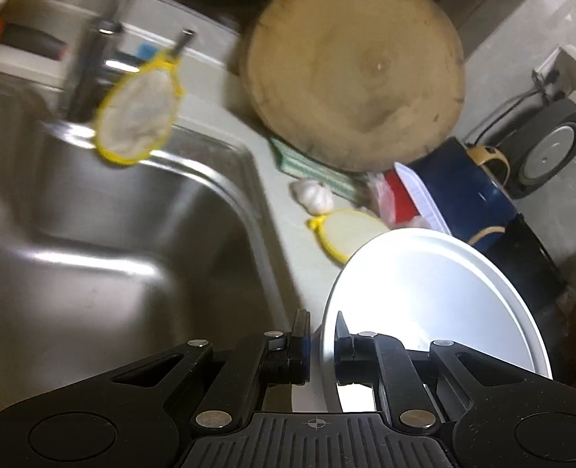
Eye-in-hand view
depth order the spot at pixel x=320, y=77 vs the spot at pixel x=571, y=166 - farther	The spot at pixel x=571, y=166
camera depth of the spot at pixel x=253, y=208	0.403 m
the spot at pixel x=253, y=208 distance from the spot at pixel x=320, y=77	0.210 m
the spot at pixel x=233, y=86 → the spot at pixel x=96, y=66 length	0.228 m
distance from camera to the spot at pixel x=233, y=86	0.469 m
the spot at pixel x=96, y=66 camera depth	0.277 m
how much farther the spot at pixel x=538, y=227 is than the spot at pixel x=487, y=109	0.193 m
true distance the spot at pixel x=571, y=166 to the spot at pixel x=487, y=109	0.425 m
